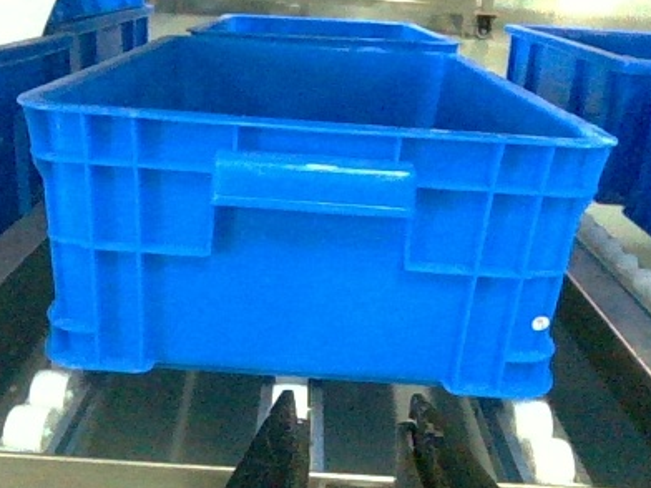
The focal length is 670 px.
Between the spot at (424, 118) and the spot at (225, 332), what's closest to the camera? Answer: spot at (225, 332)
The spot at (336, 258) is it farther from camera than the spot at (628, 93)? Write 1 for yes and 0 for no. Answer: 0
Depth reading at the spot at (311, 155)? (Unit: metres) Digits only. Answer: 0.335
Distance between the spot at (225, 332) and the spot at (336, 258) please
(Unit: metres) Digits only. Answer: 0.080
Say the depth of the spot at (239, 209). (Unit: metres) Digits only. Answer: 0.351
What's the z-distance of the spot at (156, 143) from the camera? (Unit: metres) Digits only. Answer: 0.334
